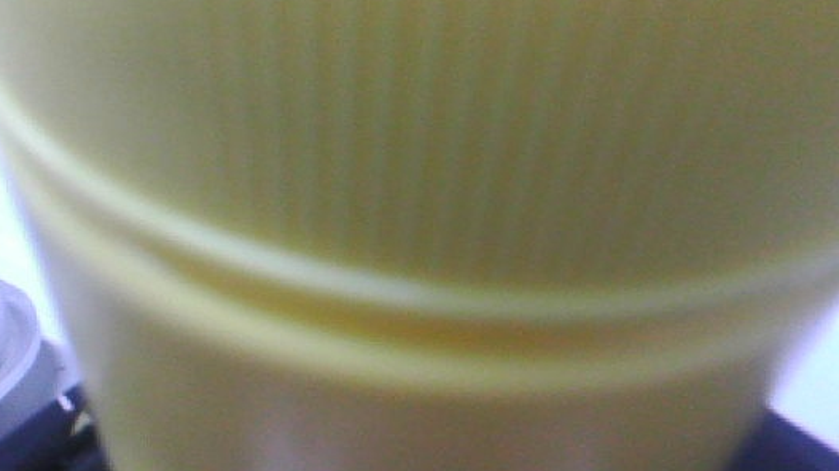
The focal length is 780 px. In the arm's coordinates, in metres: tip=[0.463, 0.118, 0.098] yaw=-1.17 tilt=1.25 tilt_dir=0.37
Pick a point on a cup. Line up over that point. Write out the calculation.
Cup: at (451, 179)
Spot straight below the gripper: (397, 427)
Error right in the image ≈ 0.004 m
Error up in the image ≈ 0.009 m
Image right, in the arm's axes = (cos(yaw), sin(yaw)) = (cos(-1.17), sin(-1.17)) = (0.390, -0.921)
Image up, in the arm's axes = (-sin(yaw), cos(yaw)) = (0.921, 0.390)
Move = error right * image right + error up * image up = 0.004 * (0.390, -0.921) + 0.009 * (0.921, 0.390) = (0.010, 0.000) m
New position = tip + move = (0.463, 0.118) + (0.010, 0.000) = (0.473, 0.118) m
Length of the move = sqrt(0.010^2 + 0.000^2) = 0.010 m
Already lined up (within 0.02 m)? 0.010 < 0.02, so yes
